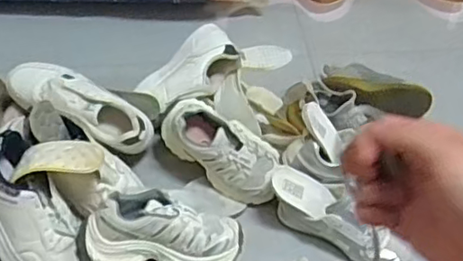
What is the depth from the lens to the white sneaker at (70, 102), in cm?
112.2
